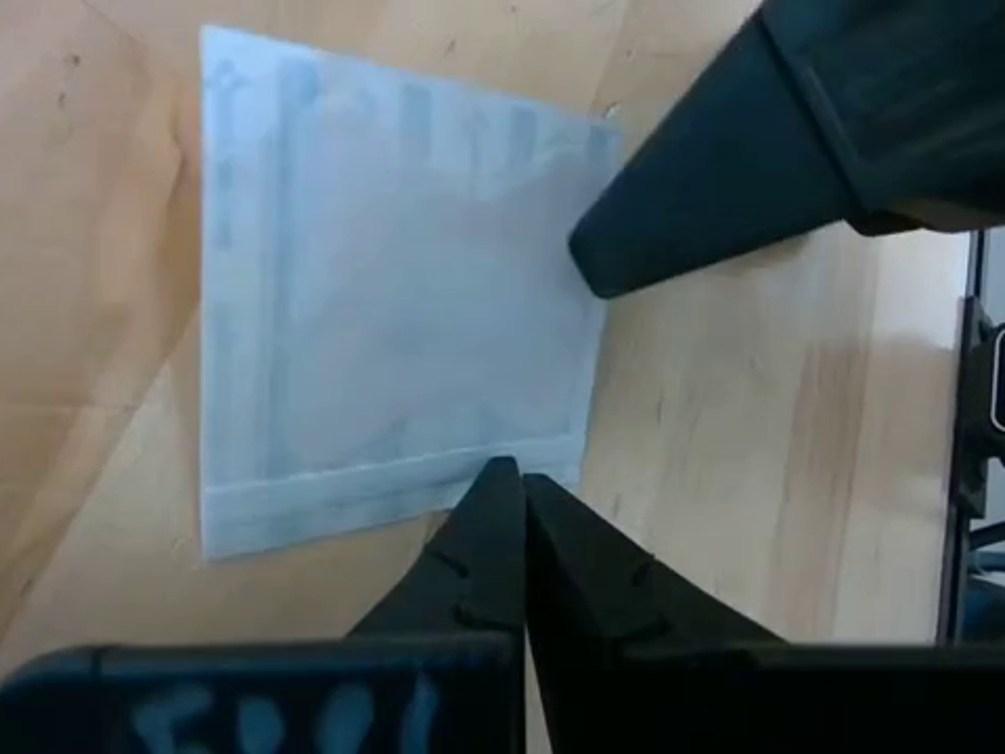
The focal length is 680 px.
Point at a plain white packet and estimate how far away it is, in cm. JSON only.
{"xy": [403, 315], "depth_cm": 11.1}
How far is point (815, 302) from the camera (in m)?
0.196
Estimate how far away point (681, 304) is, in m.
0.156
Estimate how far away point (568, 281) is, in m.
0.132
